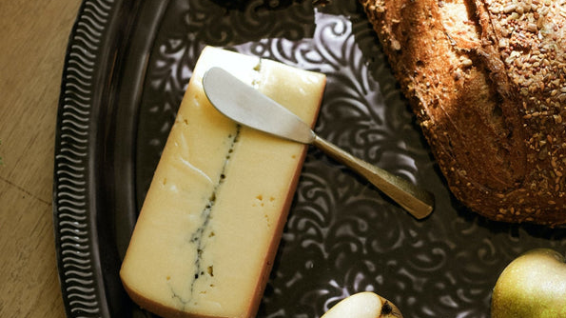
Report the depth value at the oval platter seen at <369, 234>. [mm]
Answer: 580 millimeters
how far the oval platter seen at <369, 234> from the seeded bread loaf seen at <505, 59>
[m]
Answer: 0.118 meters
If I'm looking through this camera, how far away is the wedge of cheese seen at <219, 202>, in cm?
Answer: 57.3 centimeters
